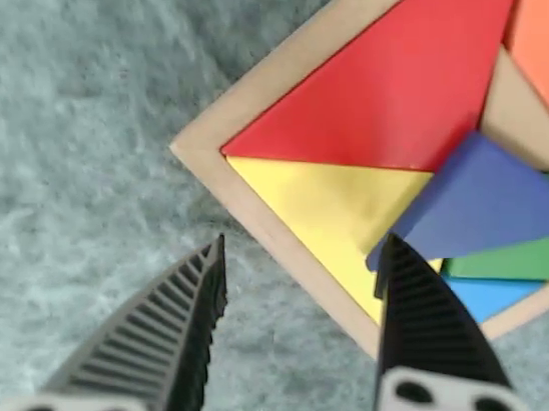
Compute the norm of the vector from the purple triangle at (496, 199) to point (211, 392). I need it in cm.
Best guess: 11.6 cm.
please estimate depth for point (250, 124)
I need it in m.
About 0.112 m from the camera.
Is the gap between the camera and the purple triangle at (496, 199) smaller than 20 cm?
yes
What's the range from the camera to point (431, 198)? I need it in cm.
Around 12.2 cm.
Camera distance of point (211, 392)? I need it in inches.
That's 6.6 in.
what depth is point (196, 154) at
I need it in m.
Estimated at 0.115 m.
